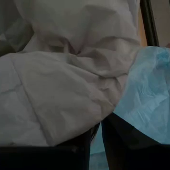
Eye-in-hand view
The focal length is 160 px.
How close are the fingertips to the blue bag at pixel [158, 100], distance-wise?
a) 157 mm
b) 104 mm
Answer: a
